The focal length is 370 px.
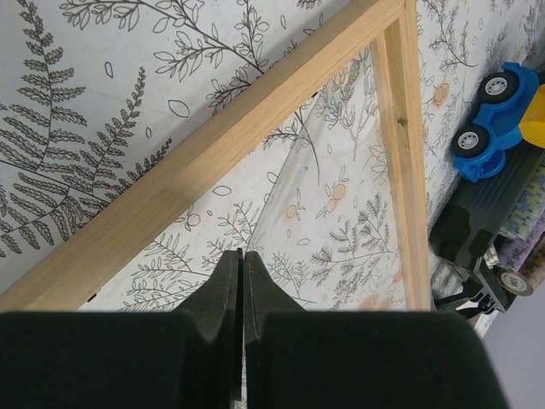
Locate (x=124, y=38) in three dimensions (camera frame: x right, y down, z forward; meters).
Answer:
(-0.049, -0.054, 0.117)

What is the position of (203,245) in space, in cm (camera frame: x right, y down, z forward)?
(-3.4, 2.0, 17.5)

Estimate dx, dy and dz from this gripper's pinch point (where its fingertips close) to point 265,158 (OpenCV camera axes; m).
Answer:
(0.008, -0.043, 0.033)

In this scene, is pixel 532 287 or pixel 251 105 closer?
pixel 251 105

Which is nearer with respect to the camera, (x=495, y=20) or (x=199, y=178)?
(x=199, y=178)

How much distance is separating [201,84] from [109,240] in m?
0.069

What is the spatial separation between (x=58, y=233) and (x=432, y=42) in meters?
0.244

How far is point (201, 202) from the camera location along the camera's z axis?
16.4cm

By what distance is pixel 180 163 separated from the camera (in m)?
0.141

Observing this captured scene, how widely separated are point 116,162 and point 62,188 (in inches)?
0.80

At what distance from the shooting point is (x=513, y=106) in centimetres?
30.8

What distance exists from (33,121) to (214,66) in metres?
0.068

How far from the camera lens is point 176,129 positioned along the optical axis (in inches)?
5.61

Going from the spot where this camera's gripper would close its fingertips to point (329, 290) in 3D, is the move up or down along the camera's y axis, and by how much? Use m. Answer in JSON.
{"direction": "down", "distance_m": 0.044}

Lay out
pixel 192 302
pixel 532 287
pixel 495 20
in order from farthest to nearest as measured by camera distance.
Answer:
pixel 532 287 > pixel 495 20 > pixel 192 302

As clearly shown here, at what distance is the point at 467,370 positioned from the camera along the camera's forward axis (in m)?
0.031

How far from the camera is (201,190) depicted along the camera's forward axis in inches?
5.74

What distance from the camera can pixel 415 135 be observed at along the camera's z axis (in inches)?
9.64

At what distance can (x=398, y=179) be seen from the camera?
273mm

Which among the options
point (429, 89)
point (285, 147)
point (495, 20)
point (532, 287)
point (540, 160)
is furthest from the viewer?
point (532, 287)

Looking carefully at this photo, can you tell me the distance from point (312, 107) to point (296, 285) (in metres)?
0.117

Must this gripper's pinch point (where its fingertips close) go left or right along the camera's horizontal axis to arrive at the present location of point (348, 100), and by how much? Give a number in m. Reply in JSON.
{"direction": "right", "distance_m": 0.054}

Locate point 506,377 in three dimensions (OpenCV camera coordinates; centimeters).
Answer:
(55.4, 41.2, 89.5)

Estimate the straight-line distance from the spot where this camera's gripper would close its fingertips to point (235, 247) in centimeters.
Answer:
4.3

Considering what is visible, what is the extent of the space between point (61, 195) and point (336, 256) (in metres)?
0.192

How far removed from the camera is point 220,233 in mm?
180

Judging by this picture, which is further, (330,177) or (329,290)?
(329,290)
